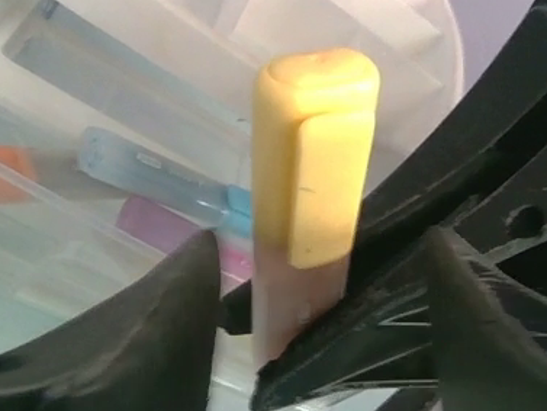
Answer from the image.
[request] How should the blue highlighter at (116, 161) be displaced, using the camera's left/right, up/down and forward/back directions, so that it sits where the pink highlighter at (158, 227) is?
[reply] Right: 15 millimeters, down: 29 millimeters and forward: 12 millimeters.
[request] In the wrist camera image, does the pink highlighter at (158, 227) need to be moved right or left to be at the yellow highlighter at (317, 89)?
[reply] Right.
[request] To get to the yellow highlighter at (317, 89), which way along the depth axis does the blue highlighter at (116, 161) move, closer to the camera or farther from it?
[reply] Closer.
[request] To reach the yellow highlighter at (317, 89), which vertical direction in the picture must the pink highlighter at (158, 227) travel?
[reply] Up.
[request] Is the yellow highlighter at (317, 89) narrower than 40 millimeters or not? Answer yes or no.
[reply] Yes.
